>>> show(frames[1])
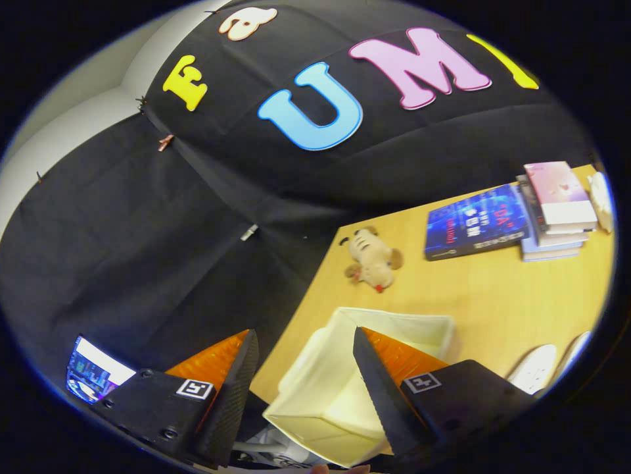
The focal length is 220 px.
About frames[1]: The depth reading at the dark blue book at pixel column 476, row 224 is 39.4 centimetres.
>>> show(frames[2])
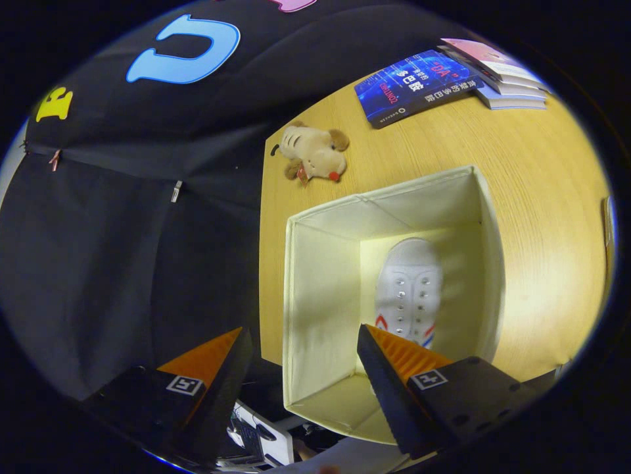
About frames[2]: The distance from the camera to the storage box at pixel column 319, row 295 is 24.4 centimetres.
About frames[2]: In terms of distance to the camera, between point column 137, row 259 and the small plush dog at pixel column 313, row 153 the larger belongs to point column 137, row 259.
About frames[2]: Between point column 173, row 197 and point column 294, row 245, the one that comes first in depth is point column 294, row 245.
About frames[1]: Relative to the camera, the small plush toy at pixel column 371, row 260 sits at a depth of 53.8 centimetres.
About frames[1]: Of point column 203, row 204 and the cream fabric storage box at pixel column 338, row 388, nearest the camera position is the cream fabric storage box at pixel column 338, row 388.
